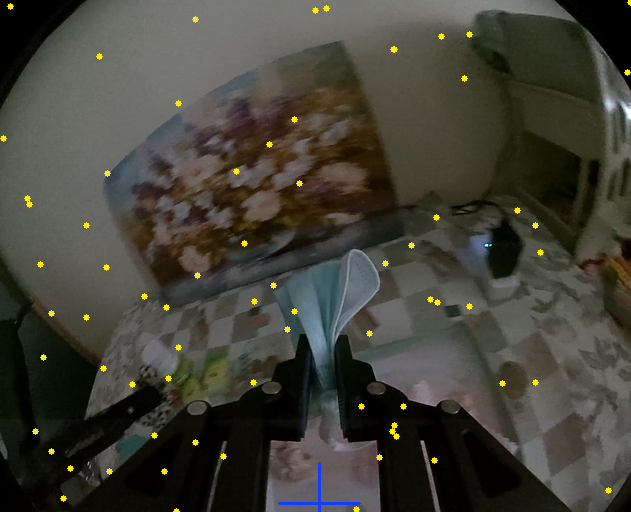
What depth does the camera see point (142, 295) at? About 66.7 cm.
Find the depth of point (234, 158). About 38.4 cm.
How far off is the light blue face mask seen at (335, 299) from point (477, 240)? About 34.6 cm.
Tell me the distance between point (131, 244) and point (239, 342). About 48.3 cm.
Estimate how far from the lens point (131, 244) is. About 55.1 cm.
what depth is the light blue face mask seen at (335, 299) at About 12.9 cm.
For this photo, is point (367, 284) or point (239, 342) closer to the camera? Point (367, 284).
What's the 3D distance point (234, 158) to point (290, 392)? About 42.2 cm.
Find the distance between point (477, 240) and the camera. About 34.6 cm.
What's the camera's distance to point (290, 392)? About 8.3 cm.
